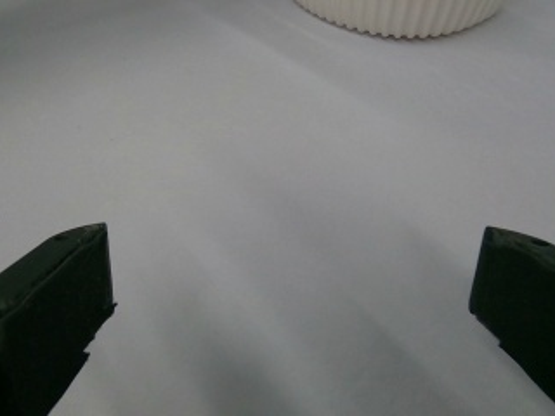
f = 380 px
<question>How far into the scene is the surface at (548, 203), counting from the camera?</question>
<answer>about 0.151m</answer>
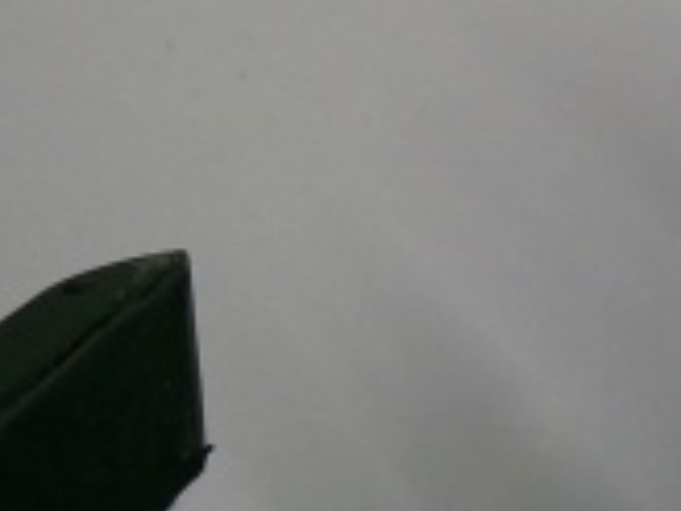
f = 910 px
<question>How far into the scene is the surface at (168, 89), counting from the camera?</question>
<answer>about 0.219m</answer>
